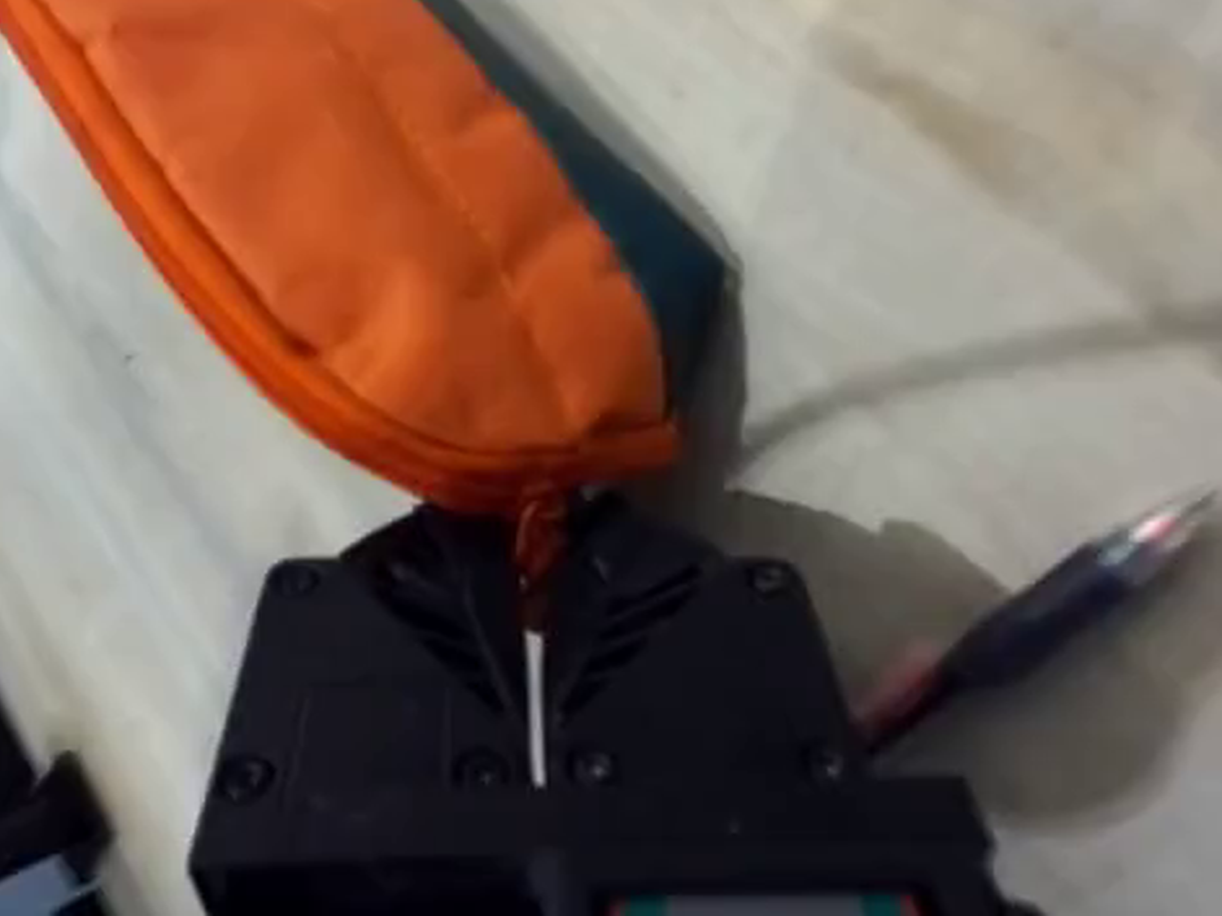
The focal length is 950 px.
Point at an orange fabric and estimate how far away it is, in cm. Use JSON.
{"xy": [335, 185], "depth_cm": 16.8}
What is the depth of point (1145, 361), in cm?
16.2
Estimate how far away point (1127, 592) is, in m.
0.162
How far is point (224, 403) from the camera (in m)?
0.324
